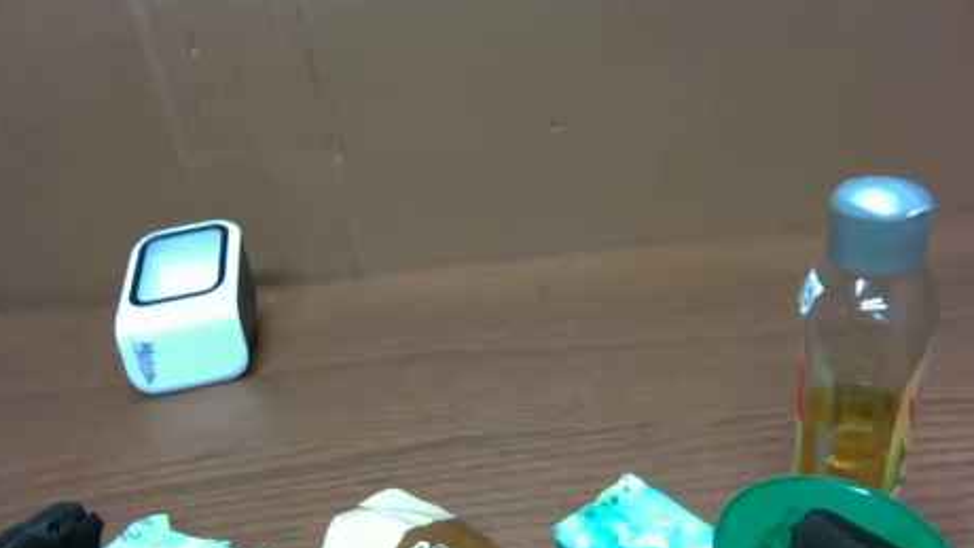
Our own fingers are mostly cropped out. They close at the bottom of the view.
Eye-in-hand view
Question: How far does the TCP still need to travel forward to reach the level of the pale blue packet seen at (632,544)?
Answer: around 145 millimetres

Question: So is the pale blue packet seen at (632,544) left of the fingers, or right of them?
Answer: right

